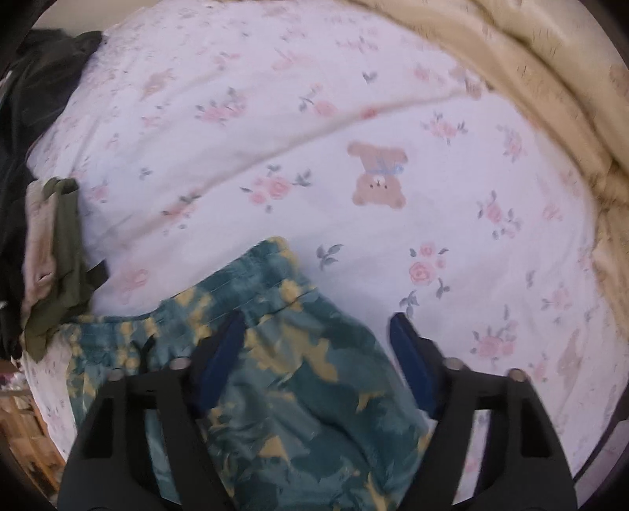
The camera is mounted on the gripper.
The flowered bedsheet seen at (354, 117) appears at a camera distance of 19.1 cm.
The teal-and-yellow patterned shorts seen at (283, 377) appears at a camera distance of 14.2 cm.
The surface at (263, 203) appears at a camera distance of 17.9 cm.
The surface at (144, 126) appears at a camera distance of 20.5 cm.
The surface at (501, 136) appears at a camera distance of 18.6 cm.
